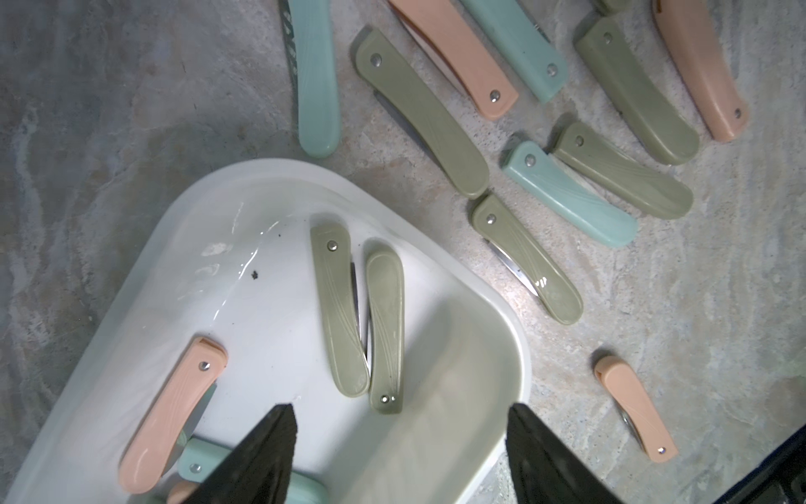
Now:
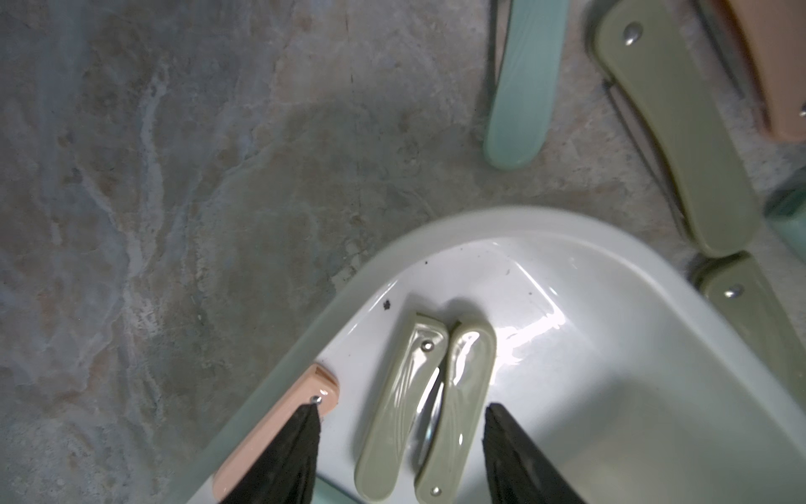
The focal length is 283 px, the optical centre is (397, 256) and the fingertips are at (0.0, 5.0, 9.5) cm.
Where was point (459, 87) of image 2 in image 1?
[276, 105]
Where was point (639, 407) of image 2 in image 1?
[458, 316]
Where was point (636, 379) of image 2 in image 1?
[450, 296]
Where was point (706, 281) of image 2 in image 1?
[474, 215]
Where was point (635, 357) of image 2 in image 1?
[444, 282]
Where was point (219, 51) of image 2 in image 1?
[81, 94]
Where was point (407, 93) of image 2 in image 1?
[240, 112]
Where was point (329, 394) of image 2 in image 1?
[216, 359]
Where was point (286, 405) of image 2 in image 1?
[178, 377]
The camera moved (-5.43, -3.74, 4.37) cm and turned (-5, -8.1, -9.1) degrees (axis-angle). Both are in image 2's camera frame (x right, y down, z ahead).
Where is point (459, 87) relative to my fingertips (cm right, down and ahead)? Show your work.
In image 1: (276, 105)
Lens distortion: small
With the camera's turn undone = (276, 105) rotated by (5, 8.1, 9.1) degrees = (343, 65)
Shift in x = 343 - 459 = -116 px
Pixels from centre = 343 - 397 = -54 px
Depth = (focal length * move right - pixels from centre * move ahead) / shift = (283 * (-5.43) - (-54) * 4.37) / (-116) = (-1536.69 - (-235.98)) / (-116) = -1300.71 / (-116) = 11.2 cm
Right of the camera ~ 2.4 cm
Down from the camera ~ -6.3 cm
From the fingertips = (right, down, depth) - fingertips = (2.4, -6.3, 11.2) - (0.0, 5.0, 9.5) = (2.4, -11.3, 1.7) cm
Would closing now pinch that exact spot? no
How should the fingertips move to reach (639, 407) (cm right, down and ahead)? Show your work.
In image 1: (458, 316)
Lens distortion: small
With the camera's turn undone = (458, 316) rotated by (5, 8.1, 9.1) degrees = (491, 305)
Shift in x = 491 - 639 = -148 px
Pixels from centre = 491 - 397 = 94 px
Depth = (focal length * move right - pixels from centre * move ahead) / shift = (283 * (-5.43) - 94 * 4.37) / (-148) = (-1536.69 - 410.78) / (-148) = -1947.47 / (-148) = 13.2 cm
Right of the camera ~ 11.3 cm
Down from the camera ~ 6.6 cm
From the fingertips = (right, down, depth) - fingertips = (11.3, 6.6, 13.2) - (0.0, 5.0, 9.5) = (11.3, 1.6, 3.7) cm
Would closing now pinch that exact spot? no
